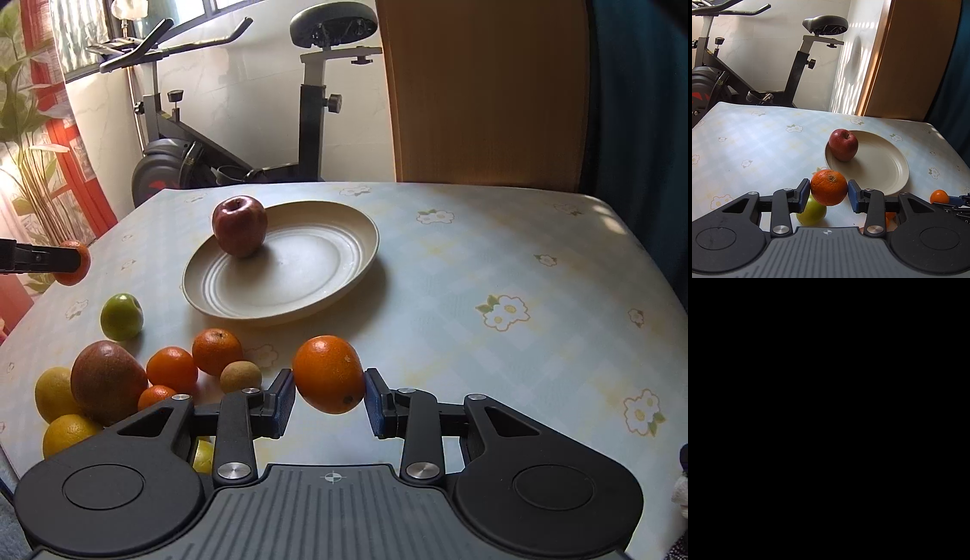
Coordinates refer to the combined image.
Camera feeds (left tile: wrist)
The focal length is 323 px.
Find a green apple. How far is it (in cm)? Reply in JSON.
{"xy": [121, 316], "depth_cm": 25.7}
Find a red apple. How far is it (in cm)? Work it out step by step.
Pixel: (238, 232)
Endpoints: (216, 238), (266, 214)
Size in the image = √((266 - 216)² + (238 - 214)²) = 55 px
Actual size ≈ 5.8 cm
Depth = focal length × actual size / size in the image = 323 × 5.8 / 55 = 34.1 cm
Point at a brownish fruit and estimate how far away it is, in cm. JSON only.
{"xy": [107, 381], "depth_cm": 17.2}
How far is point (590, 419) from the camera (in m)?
0.15
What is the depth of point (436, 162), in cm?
44.8
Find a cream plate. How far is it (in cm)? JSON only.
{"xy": [300, 280], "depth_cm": 29.6}
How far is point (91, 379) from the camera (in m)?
0.17
